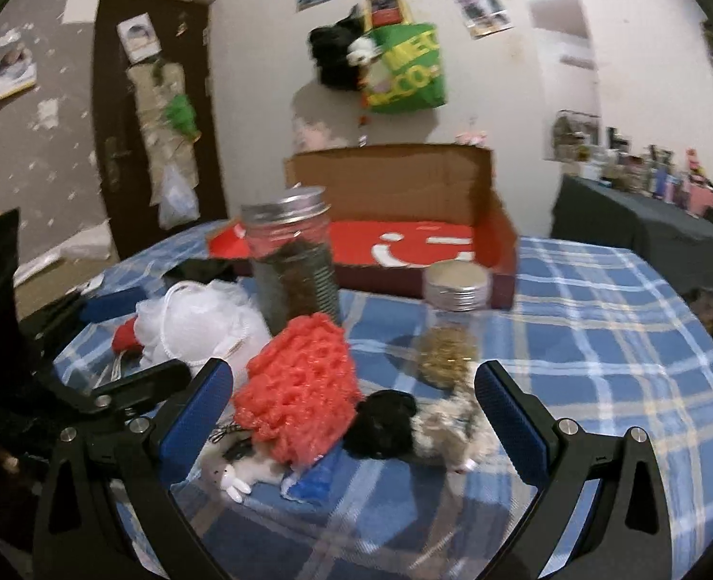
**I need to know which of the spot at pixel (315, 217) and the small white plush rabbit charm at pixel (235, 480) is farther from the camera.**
The spot at pixel (315, 217).

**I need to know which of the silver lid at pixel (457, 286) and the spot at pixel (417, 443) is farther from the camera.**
The silver lid at pixel (457, 286).

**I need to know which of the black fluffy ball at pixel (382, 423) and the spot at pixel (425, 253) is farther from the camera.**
The spot at pixel (425, 253).

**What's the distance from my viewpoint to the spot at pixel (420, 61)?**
83.3 centimeters.

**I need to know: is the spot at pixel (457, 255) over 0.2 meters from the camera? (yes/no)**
Yes.

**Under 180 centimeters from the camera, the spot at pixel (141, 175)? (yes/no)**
Yes.

